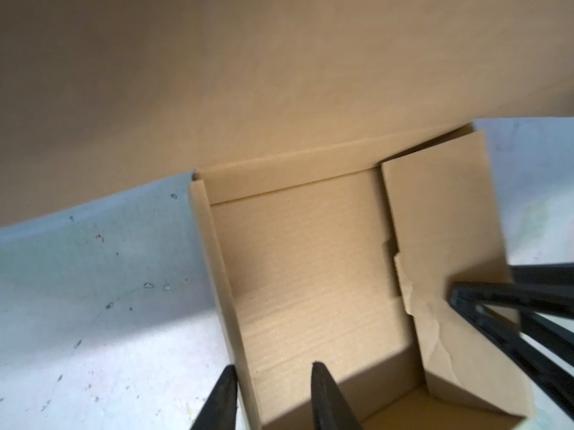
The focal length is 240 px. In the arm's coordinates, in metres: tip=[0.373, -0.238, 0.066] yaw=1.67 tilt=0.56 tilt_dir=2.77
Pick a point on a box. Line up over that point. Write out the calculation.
Box: at (311, 278)
Going straight down, the gripper lands at: (248, 330)
Offset right in the image ≈ 0.041 m
Offset up in the image ≈ 0.026 m
Image right, in the arm's axes = (cos(yaw), sin(yaw)) = (cos(1.67), sin(1.67)) = (-0.099, 0.995)
Image up, in the arm's axes = (-sin(yaw), cos(yaw)) = (-0.995, -0.099)
Move = offset right × image right + offset up × image up = 0.041 × (-0.099, 0.995) + 0.026 × (-0.995, -0.099) = (-0.030, 0.038) m
Target = tip + move = (0.373, -0.238) + (-0.030, 0.038) = (0.343, -0.200) m
Length of the move = √((-0.030)² + 0.038²) = 0.048 m
Already lined up (within 0.02 m)? 0.048 ≥ 0.02, so no
